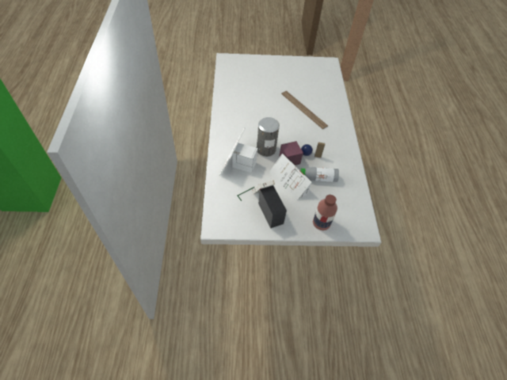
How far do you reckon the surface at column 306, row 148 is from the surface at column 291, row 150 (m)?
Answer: 0.06 m.
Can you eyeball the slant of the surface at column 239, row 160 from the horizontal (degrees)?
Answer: 90 degrees.
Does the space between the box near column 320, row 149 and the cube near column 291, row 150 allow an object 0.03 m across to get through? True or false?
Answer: True.
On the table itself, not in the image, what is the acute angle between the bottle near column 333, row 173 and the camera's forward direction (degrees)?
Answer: 90 degrees.
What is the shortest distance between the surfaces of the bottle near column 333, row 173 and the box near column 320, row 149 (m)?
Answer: 0.06 m.
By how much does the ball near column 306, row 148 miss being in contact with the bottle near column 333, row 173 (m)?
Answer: 0.06 m.
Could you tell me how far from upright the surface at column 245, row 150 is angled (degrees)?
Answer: 90 degrees.
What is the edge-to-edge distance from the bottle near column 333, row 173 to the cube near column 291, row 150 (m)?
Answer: 0.03 m.
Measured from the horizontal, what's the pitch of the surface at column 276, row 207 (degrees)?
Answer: 0 degrees.
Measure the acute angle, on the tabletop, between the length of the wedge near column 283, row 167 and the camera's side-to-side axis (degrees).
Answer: 53 degrees.
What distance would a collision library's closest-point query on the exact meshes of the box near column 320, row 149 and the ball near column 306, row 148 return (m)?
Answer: 0.01 m.
